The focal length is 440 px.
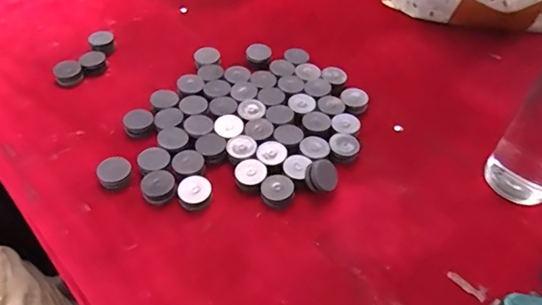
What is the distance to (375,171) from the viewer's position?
487 mm

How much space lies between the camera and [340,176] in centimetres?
47.3

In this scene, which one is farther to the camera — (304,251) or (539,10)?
(539,10)

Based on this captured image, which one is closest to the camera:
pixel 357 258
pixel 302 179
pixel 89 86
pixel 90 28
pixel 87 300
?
pixel 87 300

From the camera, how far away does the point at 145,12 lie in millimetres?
693

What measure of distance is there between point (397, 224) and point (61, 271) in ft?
1.05

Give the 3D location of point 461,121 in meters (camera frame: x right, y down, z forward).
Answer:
(0.245, -0.040, 0.570)

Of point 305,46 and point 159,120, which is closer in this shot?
point 159,120

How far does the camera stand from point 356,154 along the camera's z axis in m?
0.50

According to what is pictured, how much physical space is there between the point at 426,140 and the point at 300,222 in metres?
0.20

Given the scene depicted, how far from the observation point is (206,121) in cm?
51.6

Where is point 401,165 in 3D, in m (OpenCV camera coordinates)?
(0.146, 0.015, 0.496)

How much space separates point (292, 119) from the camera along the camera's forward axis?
0.53 meters

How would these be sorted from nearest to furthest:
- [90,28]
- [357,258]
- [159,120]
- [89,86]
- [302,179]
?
[357,258]
[302,179]
[159,120]
[89,86]
[90,28]

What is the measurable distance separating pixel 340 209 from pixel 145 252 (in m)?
0.20

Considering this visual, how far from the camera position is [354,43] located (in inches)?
26.92

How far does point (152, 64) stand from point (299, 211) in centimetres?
30.2

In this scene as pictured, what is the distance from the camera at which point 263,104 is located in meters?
0.54

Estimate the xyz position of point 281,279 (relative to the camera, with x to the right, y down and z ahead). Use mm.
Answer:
(10, 116, 407)

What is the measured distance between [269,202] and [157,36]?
332 mm

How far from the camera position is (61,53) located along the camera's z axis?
23.98 inches

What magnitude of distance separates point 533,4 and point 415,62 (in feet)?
0.54

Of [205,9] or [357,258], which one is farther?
[205,9]
